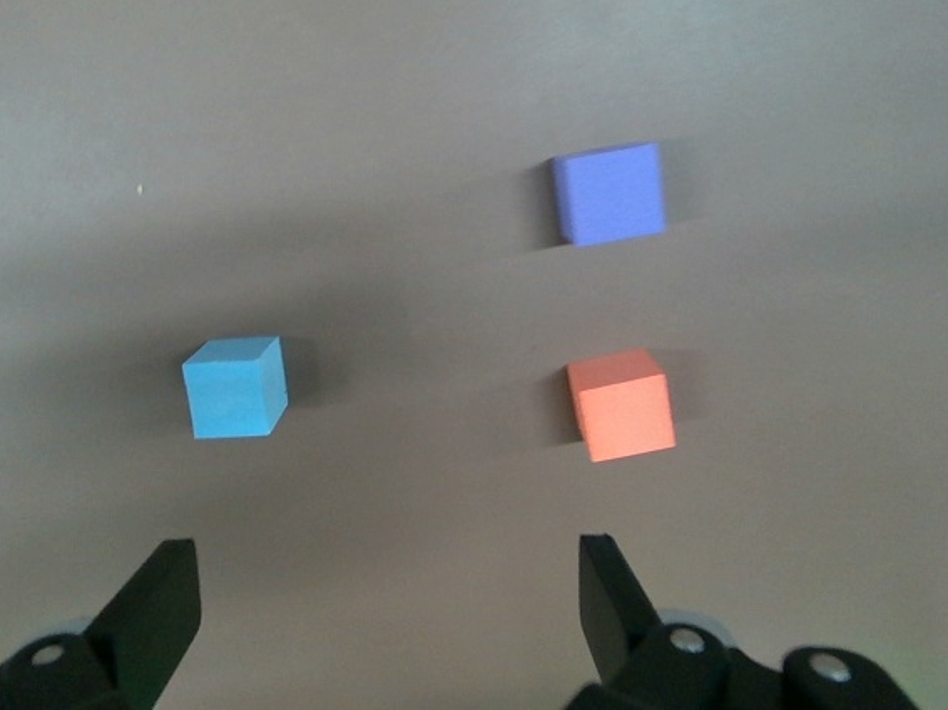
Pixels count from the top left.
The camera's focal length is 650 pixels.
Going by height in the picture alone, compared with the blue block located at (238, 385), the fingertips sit lower.
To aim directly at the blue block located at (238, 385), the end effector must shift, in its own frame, down.
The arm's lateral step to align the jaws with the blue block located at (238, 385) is 12.9 centimeters left.
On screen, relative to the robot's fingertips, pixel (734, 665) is lower.
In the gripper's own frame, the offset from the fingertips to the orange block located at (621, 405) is 15.2 centimeters right, 4.5 centimeters down and 30.6 centimeters forward.
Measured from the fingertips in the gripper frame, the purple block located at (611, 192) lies 13.2 centimeters right, 10.7 centimeters up and 27.9 centimeters forward.
